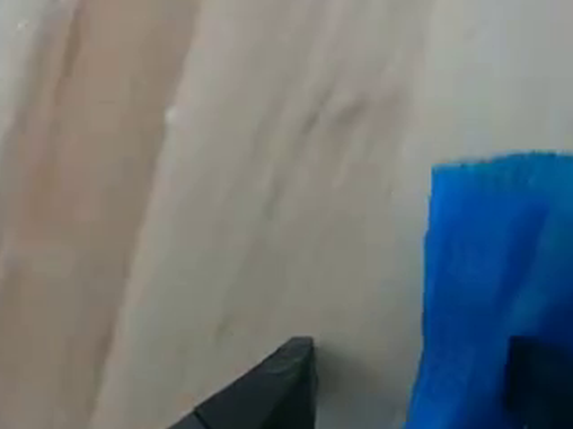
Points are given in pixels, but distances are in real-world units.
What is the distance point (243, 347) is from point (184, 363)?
12 millimetres

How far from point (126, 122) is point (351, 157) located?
0.05 meters

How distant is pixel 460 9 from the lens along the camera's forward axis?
119mm

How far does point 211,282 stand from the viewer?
119 mm

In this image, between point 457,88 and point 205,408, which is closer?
point 205,408

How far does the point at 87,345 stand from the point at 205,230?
0.03 meters

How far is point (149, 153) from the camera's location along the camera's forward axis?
0.12m

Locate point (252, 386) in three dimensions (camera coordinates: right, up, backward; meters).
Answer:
(-0.005, -0.024, -0.080)

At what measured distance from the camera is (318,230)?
118mm

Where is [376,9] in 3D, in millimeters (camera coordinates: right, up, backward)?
(19, 42, -120)

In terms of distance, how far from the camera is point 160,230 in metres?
0.12

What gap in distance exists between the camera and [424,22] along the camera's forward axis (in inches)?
4.70

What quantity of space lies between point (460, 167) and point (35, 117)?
0.09 metres

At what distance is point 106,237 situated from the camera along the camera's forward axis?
0.12 meters

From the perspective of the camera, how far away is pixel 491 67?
0.386ft

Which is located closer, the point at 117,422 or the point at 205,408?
the point at 205,408

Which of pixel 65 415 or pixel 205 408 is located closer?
pixel 205 408

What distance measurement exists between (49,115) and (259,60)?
0.143ft

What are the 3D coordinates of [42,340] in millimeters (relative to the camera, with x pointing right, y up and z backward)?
(-49, -25, -121)

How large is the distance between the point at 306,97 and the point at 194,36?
0.03 meters

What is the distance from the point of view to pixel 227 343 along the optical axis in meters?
0.12
